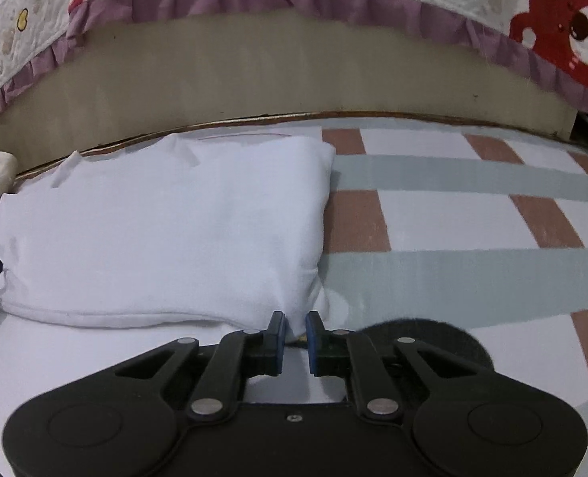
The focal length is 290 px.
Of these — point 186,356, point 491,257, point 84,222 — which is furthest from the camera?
point 84,222

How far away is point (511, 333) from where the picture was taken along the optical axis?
0.145 metres

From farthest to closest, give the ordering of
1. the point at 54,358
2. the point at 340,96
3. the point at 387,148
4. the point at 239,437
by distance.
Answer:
the point at 340,96 → the point at 387,148 → the point at 54,358 → the point at 239,437

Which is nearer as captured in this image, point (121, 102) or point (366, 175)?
point (366, 175)

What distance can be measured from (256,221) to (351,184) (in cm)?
10.9

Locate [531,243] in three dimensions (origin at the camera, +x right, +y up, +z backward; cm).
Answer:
(20.3, -0.2, -19.4)

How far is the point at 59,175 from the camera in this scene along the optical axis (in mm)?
344

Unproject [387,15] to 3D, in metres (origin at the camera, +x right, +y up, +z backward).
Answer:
(0.110, 0.266, -0.265)

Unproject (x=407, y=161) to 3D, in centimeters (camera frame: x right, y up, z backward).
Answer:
(11.8, 8.2, -28.6)

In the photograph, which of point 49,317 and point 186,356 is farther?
point 49,317

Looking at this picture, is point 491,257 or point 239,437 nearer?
point 239,437

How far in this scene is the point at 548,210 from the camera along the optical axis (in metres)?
0.220

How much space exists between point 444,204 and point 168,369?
0.244m

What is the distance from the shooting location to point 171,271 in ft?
0.586

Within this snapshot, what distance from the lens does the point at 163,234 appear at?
0.220 metres

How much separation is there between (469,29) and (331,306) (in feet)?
1.206

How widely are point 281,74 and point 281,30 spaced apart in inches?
2.44

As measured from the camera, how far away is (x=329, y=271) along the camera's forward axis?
196 millimetres

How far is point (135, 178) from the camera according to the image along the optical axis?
0.297 meters

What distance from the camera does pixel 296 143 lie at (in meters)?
0.233

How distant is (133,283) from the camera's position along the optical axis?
17.3 cm

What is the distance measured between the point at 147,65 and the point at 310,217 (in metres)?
0.359

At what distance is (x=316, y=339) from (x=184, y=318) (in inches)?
3.38
